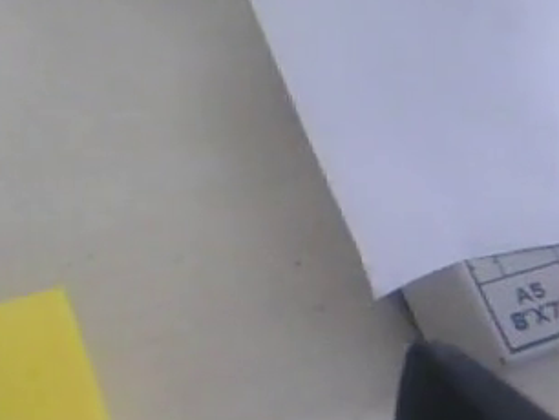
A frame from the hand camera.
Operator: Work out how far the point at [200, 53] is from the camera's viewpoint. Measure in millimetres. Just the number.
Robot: 303
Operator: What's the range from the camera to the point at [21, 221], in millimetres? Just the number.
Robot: 254
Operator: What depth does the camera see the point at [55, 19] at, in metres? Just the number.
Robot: 0.290
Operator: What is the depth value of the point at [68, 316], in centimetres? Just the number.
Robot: 18.5
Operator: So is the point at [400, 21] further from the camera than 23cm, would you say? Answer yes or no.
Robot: yes
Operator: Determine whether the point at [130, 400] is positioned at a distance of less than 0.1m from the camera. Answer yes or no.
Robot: no
